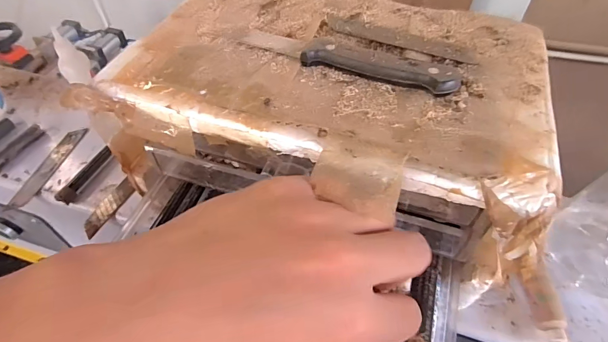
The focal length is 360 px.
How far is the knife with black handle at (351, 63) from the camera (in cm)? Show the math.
Edges: (243, 36), (461, 84)
Actual span ≈ 13.3 cm
Apparent span = sqrt((461 - 243)^2 + (84 - 36)^2) = 223 px
Depth = focal length * actual span / apparent span = 360 * 13.3 / 223 = 21.5 cm
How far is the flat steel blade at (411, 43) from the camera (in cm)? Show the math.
Edges: (326, 22), (473, 57)
Actual span ≈ 9.8 cm
Apparent span = sqrt((473 - 326)^2 + (57 - 22)^2) = 151 px
Depth = focal length * actual span / apparent span = 360 * 9.8 / 151 = 23.4 cm
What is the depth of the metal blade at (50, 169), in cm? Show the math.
Edges: (81, 128), (12, 209)
Actual span ≈ 10.2 cm
Apparent span = sqrt((81 - 12)^2 + (209 - 128)^2) = 106 px
Depth = focal length * actual span / apparent span = 360 * 10.2 / 106 = 34.6 cm
